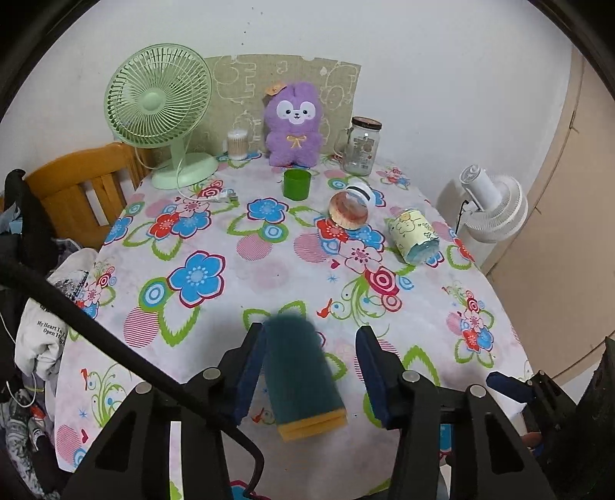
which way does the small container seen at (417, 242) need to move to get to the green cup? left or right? Left
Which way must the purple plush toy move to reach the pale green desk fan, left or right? Left
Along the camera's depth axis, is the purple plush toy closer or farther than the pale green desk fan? Farther
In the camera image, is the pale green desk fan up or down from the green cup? Up
